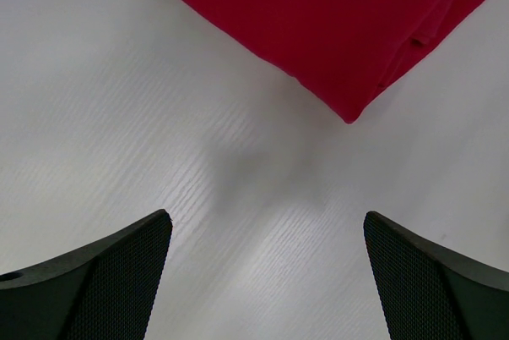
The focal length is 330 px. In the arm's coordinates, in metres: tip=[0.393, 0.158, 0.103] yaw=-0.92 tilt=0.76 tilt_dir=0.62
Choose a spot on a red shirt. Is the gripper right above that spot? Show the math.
Red shirt: at (338, 35)
Going straight down, the gripper lands at: (264, 191)
Gap right in the image ≈ 0.041 m
Gap up in the image ≈ 0.094 m
Image right, in the arm's axes = (cos(yaw), sin(yaw)) = (cos(-0.92), sin(-0.92)) = (0.606, -0.796)
Image up, in the arm's axes = (-sin(yaw), cos(yaw)) = (0.796, 0.606)
Move = gap right * image right + gap up * image up = 0.041 * (0.606, -0.796) + 0.094 * (0.796, 0.606) = (0.100, 0.024) m
New position = tip + move = (0.393, 0.158) + (0.100, 0.024) = (0.493, 0.182) m
Distance to move = sqrt(0.100^2 + 0.024^2) = 0.103 m
Lined up (within 0.02 m)? 0.103 >= 0.02, so no
